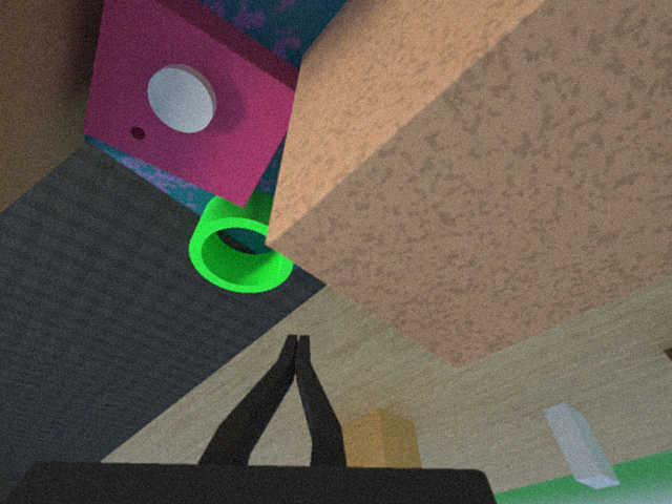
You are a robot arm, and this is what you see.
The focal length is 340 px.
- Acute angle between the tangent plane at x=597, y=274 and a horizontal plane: 0°
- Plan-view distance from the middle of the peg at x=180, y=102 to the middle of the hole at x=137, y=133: 4.7 cm
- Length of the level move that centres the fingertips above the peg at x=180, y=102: 10.9 cm
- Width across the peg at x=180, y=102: 3.9 cm
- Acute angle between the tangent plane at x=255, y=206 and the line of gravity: 0°
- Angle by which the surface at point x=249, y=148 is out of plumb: 90°
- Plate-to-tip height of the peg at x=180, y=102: 1.0 cm
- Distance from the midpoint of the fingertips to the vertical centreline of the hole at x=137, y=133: 12.9 cm
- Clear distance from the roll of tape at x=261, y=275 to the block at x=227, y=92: 1.3 cm
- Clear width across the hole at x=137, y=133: 1.0 cm
